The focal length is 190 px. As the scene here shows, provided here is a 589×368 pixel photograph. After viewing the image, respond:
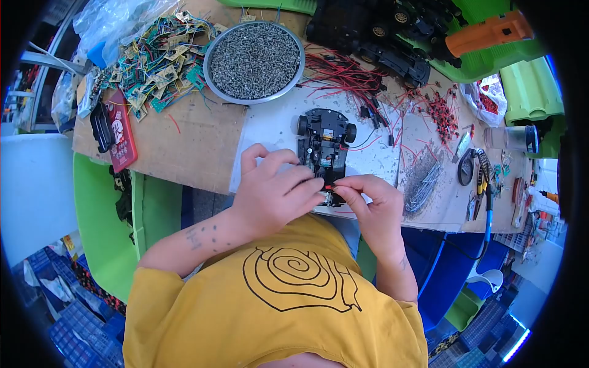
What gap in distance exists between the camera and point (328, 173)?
27.9cm

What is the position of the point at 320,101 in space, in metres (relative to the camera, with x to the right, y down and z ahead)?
(0.058, -0.121, 0.280)

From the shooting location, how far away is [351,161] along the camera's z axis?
11.52 inches

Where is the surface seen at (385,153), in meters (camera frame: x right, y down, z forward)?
(0.177, -0.042, 0.293)

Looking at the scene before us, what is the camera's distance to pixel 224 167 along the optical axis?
28.8 cm

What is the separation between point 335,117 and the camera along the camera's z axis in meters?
0.26

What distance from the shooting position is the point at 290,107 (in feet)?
0.92

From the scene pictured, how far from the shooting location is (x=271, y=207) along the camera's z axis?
0.20m

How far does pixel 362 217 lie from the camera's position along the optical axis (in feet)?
0.71

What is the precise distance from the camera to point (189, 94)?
0.871ft

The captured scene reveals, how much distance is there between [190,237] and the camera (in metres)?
0.23

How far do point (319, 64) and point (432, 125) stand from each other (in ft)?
0.86

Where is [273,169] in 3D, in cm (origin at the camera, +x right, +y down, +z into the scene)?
(-1.2, -0.8, 20.3)

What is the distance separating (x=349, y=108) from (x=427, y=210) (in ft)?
0.88

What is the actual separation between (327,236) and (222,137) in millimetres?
263

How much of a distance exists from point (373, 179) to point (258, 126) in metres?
0.18
